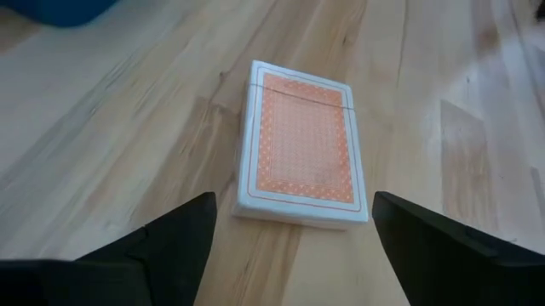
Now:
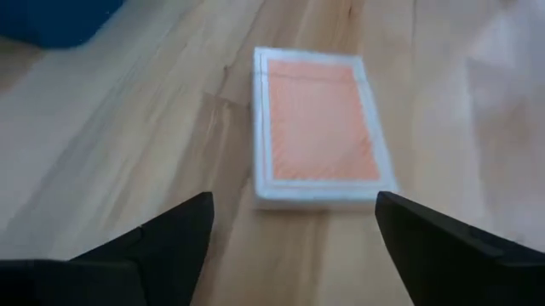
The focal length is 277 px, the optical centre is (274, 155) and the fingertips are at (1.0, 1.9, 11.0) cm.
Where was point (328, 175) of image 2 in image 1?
[307, 191]
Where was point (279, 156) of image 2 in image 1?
[264, 168]
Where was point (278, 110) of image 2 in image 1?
[268, 123]
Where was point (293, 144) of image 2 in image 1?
[278, 158]
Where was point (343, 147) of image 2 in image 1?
[324, 167]
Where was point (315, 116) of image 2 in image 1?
[302, 135]
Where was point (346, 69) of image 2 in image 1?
[335, 94]
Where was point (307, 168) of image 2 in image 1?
[289, 183]
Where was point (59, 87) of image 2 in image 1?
[51, 66]
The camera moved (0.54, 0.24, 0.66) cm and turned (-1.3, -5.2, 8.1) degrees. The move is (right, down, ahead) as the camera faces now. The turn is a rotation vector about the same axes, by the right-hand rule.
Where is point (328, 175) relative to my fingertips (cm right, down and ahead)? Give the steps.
Match in image 1: (307, 191)
Lens distortion: small
Without the rotation = (307, 191) rotated by (1.3, 5.2, -8.1) degrees = (337, 178)
Shift in x = 337 − 328 = 9 px, too small to triangulate
Depth ≈ 12.4 cm
Right of the camera = (x − centre x) × depth / focal length = (328 − 274) × 12.4 / 277 = 2.4 cm
Down from the camera = (y − centre y) × depth / focal length = (175 − 155) × 12.4 / 277 = 0.9 cm
Offset = (right, down, depth) − fingertips = (2.4, 0.9, 12.4) − (1.0, 1.9, 11.0) = (1.4, -1.0, 1.4) cm
If I closed now, would that point be between the fingertips? no
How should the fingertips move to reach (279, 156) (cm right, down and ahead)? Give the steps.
Match in image 1: (264, 168)
Lens distortion: small
Without the rotation = (264, 168) rotated by (1.3, 5.2, -8.1) degrees = (291, 161)
Shift in x = 291 − 279 = 12 px
Pixels from centre = 291 − 274 = 17 px
Depth = (focal length × move right − pixels from centre × move ahead) / shift = (277 × 0.54 − 17 × 0.66) / 12 = (149.58 − 11.22) / 12 = 138.36 / 12 = 11.5 cm
Right of the camera = (x − centre x) × depth / focal length = (279 − 274) × 11.5 / 277 = 0.2 cm
Down from the camera = (y − centre y) × depth / focal length = (156 − 155) × 11.5 / 277 = 0.0 cm
Offset = (right, down, depth) − fingertips = (0.2, 0.0, 11.5) − (1.0, 1.9, 11.0) = (-0.8, -1.9, 0.5) cm
If I closed now, would that point be between the fingertips? maybe
